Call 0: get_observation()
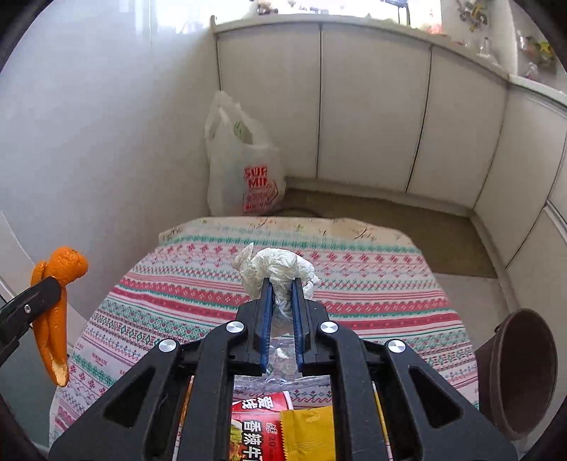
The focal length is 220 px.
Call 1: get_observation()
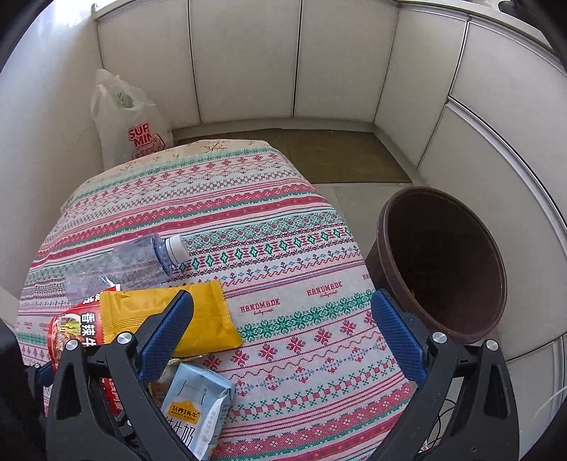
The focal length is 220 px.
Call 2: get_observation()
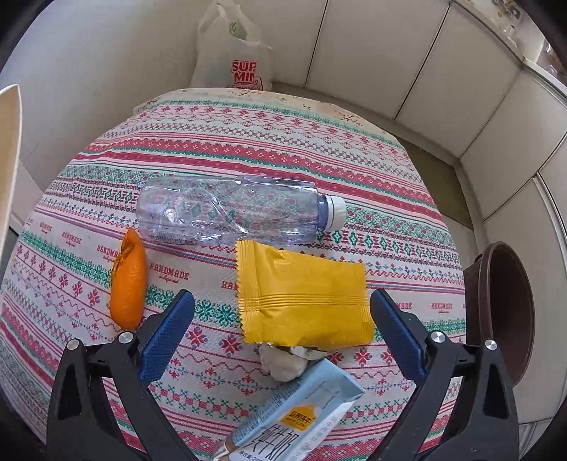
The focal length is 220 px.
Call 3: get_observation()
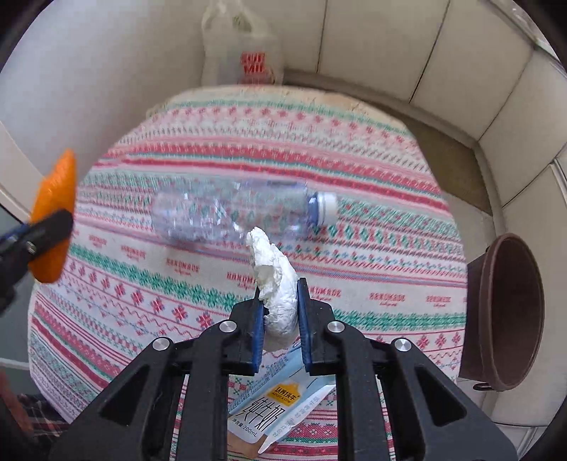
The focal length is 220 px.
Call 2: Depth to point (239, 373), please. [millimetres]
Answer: It's 140 millimetres away.
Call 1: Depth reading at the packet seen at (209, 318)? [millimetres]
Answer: The depth is 185 millimetres.
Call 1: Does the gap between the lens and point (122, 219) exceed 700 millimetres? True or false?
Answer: false
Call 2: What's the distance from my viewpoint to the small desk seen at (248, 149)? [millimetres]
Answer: Estimated at 256 millimetres.
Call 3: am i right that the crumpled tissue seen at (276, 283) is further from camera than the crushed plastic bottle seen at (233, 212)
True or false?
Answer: false
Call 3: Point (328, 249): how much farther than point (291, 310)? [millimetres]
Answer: Just about 126 millimetres.
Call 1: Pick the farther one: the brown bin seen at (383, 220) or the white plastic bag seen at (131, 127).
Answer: I'd go with the white plastic bag.
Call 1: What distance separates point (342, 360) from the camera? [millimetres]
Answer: Its depth is about 183 millimetres.
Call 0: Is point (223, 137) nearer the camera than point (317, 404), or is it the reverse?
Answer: point (317, 404)
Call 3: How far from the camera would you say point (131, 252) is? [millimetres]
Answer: Estimated at 223 millimetres.
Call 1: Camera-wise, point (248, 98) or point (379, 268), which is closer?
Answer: I'd say point (379, 268).
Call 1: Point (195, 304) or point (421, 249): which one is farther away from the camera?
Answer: Point (421, 249), it's more distant.
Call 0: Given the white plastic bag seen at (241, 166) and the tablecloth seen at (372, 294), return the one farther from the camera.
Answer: The white plastic bag is further.
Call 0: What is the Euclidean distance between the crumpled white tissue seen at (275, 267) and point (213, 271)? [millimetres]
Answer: Close to 255 millimetres.
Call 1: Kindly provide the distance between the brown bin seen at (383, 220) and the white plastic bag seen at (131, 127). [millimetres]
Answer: Estimated: 793 millimetres.
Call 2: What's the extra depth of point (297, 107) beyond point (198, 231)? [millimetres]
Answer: My estimate is 172 millimetres.
